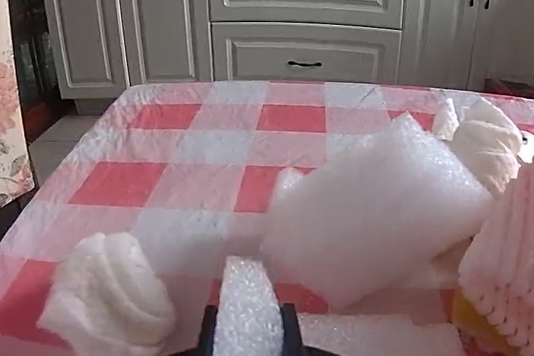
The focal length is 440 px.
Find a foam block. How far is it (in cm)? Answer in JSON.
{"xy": [396, 197], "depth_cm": 15.8}
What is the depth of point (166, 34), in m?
1.653
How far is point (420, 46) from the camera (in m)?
1.496
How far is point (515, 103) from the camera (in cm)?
40.6
